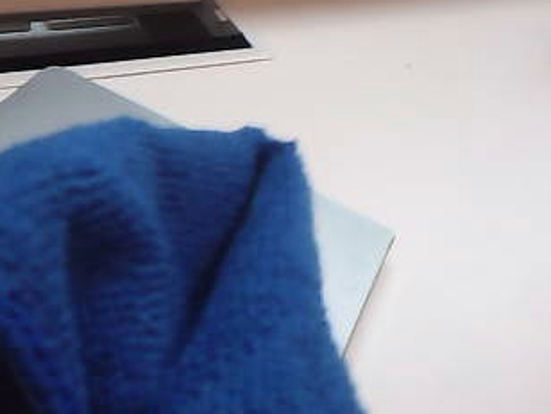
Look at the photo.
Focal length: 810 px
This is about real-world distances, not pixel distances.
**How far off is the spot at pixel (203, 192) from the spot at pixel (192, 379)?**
3.3 centimetres

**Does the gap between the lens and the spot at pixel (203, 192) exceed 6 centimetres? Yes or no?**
Yes

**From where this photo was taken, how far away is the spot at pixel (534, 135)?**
60.9 centimetres

